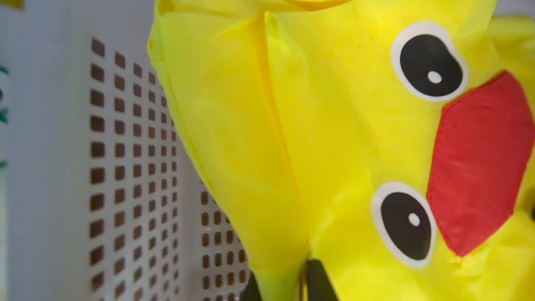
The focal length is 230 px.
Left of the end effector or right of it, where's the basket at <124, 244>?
left

